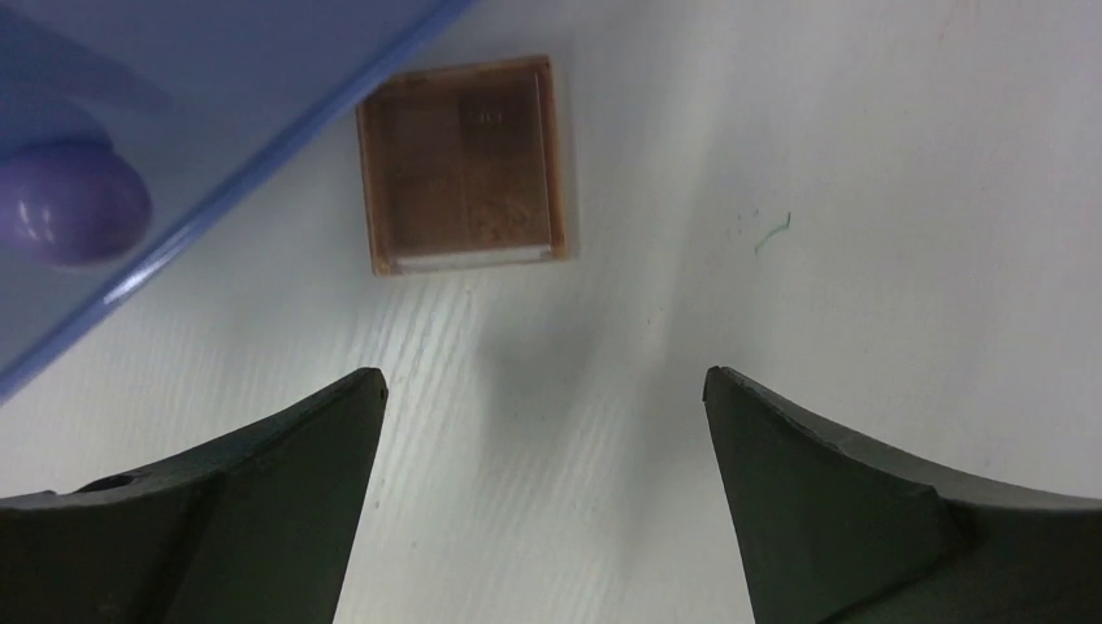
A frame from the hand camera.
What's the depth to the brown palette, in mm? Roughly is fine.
The brown palette sits about 194 mm away.
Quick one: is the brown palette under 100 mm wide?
yes
